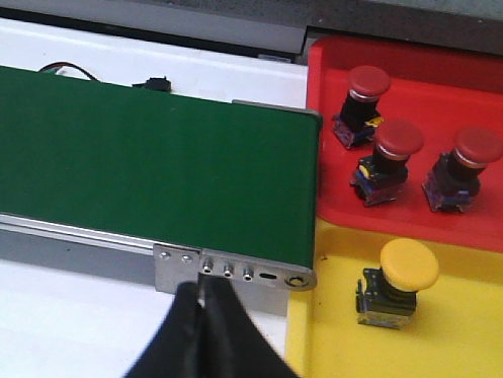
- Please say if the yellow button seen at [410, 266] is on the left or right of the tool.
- Right.
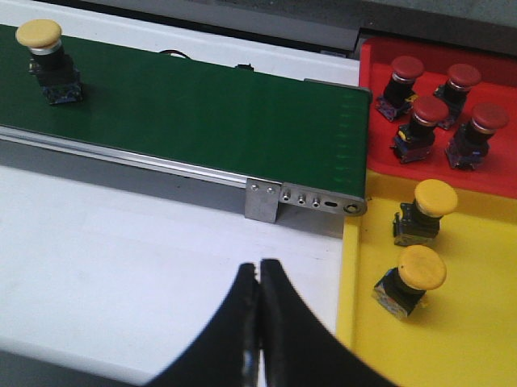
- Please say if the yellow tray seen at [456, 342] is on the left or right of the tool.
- Right.
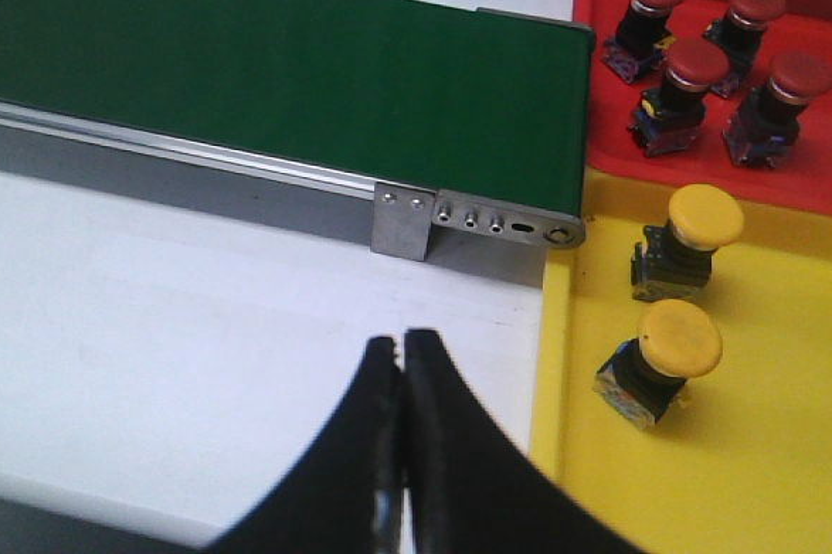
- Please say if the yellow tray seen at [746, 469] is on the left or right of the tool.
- Right.
